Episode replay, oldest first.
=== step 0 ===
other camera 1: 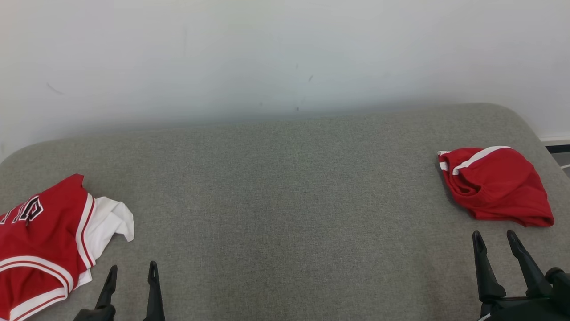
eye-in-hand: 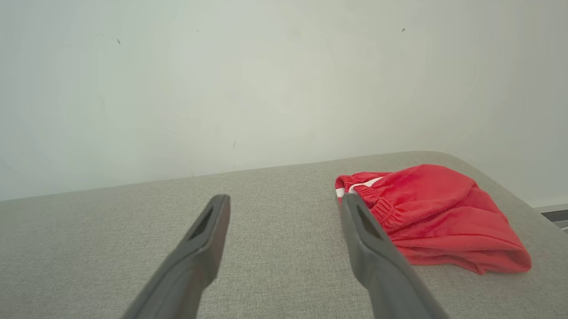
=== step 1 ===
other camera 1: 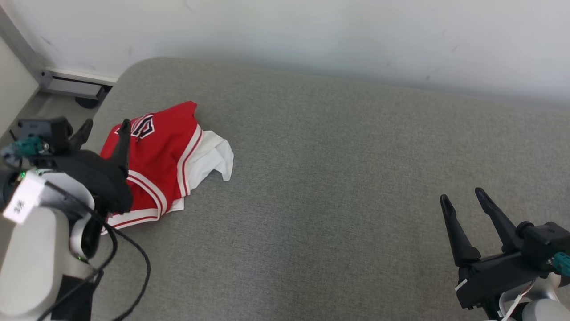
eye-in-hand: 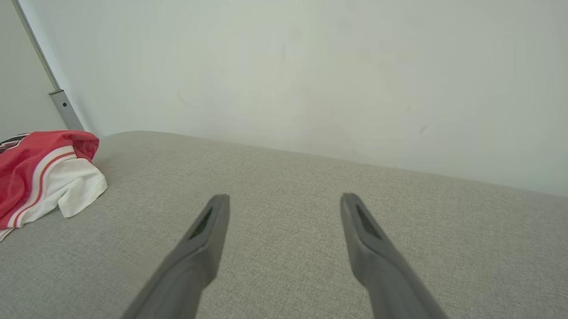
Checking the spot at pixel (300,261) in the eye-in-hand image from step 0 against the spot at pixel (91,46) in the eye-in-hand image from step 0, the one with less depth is the spot at pixel (300,261) in the eye-in-hand image from step 0.
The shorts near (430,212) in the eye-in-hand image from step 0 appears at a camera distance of 0.255 m.
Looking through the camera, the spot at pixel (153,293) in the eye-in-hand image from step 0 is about 0.066 m away.
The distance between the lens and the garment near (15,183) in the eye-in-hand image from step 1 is 0.341 m.
